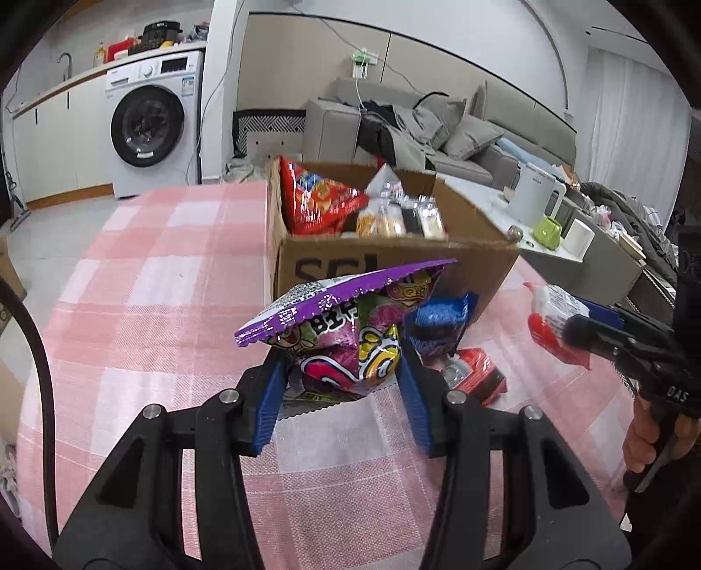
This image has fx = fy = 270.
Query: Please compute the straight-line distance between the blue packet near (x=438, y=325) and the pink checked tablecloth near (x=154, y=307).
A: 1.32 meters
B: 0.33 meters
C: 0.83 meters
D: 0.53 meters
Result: B
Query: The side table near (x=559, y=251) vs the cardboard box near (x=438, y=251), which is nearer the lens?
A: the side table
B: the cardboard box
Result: B
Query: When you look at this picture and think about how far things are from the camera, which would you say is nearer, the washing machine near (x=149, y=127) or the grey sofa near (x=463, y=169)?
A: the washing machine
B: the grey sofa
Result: A
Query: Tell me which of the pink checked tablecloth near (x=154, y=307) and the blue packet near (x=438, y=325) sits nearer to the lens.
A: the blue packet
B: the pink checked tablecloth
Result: A
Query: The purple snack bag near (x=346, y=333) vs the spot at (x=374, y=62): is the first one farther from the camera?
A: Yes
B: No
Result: B
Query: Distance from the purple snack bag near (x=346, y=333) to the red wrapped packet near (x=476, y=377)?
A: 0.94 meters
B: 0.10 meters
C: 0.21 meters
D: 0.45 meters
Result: C
